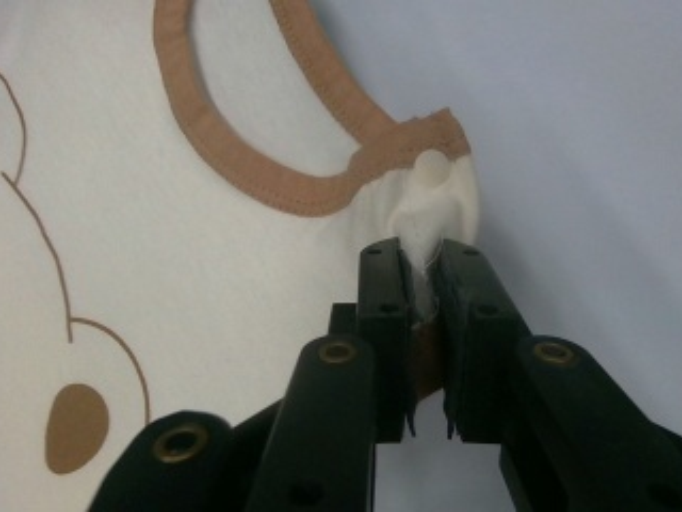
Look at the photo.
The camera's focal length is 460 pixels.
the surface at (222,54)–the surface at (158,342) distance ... 9 centimeters
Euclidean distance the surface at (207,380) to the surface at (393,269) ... 7 centimeters
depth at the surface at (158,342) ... 14 centimeters
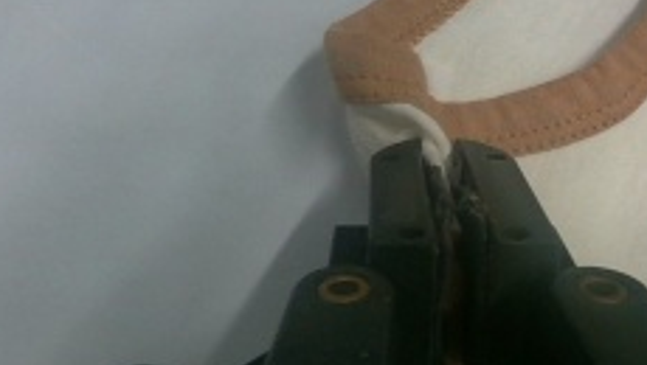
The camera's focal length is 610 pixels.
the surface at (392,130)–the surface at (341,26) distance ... 3 centimeters
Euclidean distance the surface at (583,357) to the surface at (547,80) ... 7 centimeters
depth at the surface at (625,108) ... 11 centimeters
